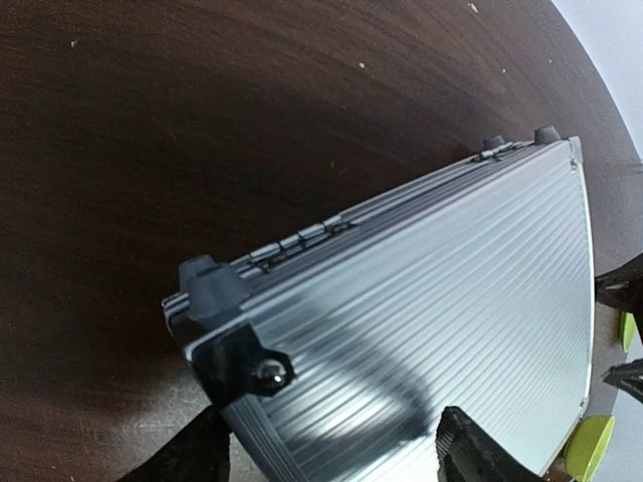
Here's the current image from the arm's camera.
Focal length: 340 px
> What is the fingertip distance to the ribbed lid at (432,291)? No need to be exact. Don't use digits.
Fifty millimetres
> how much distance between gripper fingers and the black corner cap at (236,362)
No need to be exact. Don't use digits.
Forty-nine millimetres
